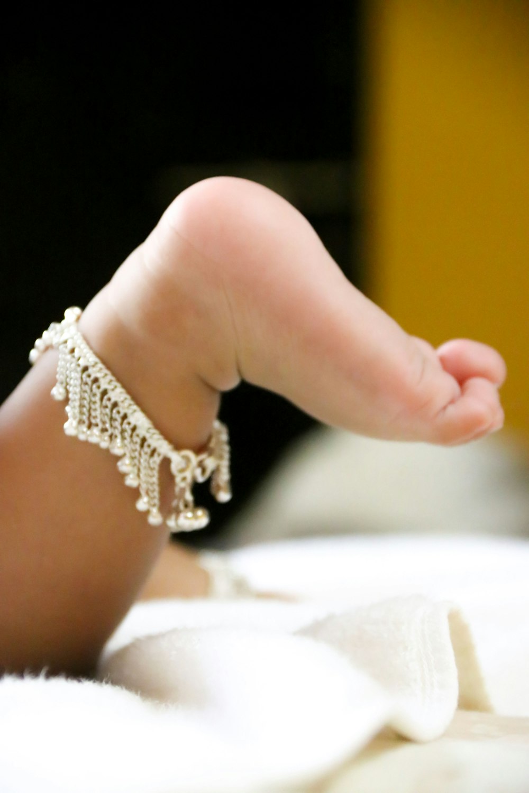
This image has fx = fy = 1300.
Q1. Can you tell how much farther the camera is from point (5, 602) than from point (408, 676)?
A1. roughly 1.5 in

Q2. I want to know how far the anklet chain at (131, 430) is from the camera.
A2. roughly 11.7 in

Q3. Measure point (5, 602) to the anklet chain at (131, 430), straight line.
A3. roughly 1.9 in

